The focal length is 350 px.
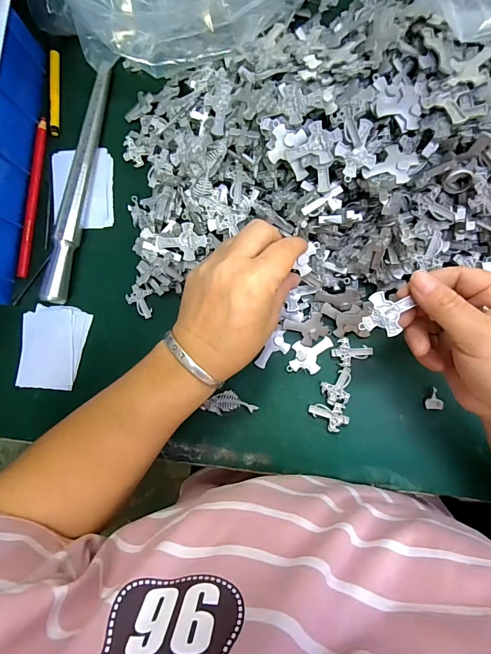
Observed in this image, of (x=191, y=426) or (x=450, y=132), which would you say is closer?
(x=450, y=132)

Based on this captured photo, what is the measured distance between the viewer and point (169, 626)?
14.5 cm

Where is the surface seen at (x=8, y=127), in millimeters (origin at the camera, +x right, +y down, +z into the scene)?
(-218, -184, 325)

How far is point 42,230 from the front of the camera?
354mm

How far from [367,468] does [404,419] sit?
5.4 centimetres

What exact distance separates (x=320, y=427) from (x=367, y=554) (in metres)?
0.119

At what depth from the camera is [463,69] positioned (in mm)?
252

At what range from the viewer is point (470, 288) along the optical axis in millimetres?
229

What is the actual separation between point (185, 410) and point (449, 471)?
0.233 meters

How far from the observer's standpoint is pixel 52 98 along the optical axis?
1.177ft

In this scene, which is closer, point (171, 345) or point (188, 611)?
point (188, 611)

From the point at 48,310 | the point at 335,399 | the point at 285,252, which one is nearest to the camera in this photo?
the point at 285,252

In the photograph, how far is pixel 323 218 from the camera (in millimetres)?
285

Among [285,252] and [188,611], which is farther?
[285,252]

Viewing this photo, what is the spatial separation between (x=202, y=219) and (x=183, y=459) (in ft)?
0.711

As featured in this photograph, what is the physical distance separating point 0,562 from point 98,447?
0.237 ft

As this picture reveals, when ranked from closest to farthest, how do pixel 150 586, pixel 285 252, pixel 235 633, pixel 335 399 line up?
pixel 235 633 < pixel 150 586 < pixel 285 252 < pixel 335 399

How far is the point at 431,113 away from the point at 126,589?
0.354 metres

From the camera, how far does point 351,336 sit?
1.036 ft

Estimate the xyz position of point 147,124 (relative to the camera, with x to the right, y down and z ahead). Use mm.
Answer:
(-93, -193, 335)

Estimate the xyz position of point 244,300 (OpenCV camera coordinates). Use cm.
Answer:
(-0.1, -1.7, 22.7)

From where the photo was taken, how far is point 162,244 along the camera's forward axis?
1.015 feet

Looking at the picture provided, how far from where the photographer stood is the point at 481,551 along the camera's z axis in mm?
205
